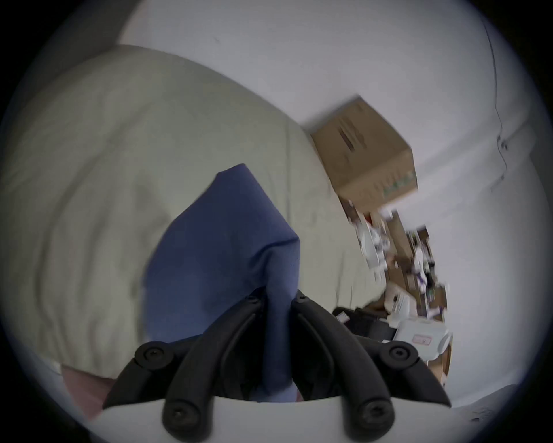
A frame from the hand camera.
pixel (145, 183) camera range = 0.22 m
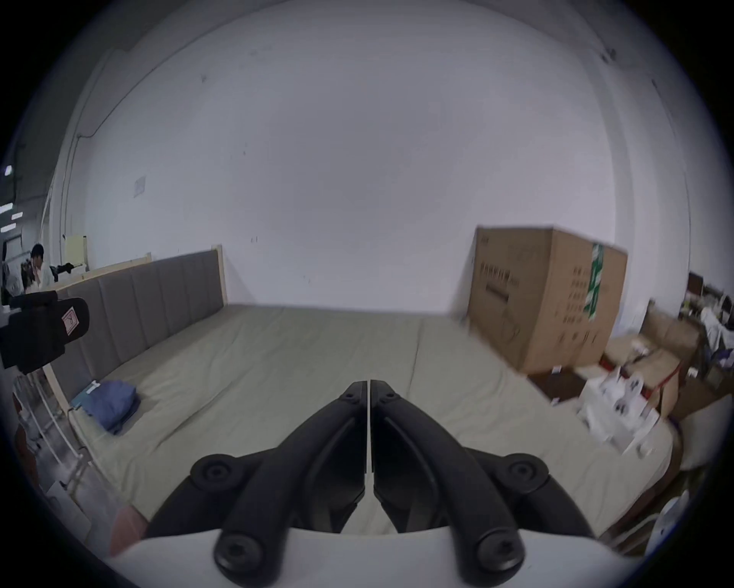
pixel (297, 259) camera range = 1.16 m
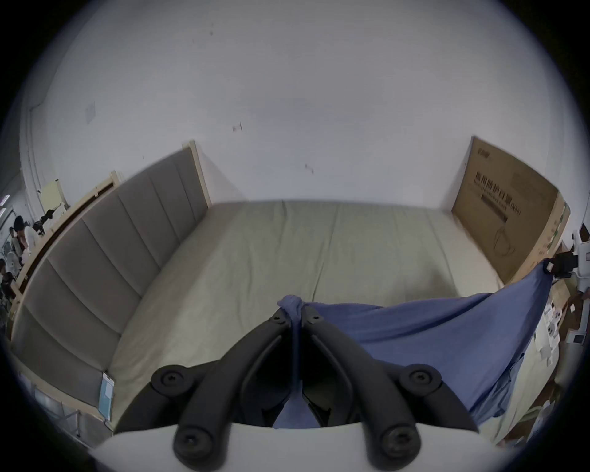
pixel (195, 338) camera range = 0.36 m
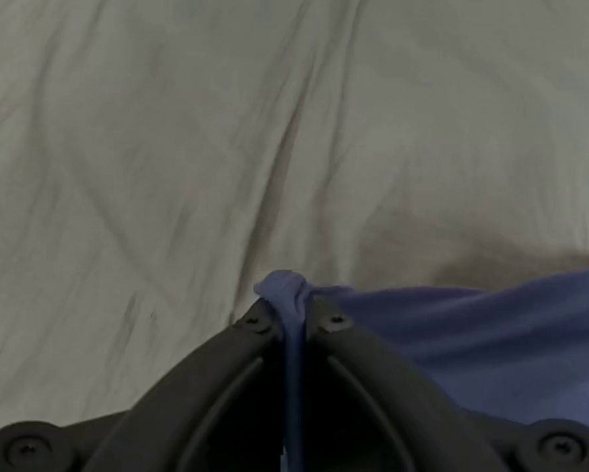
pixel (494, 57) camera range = 0.21 m
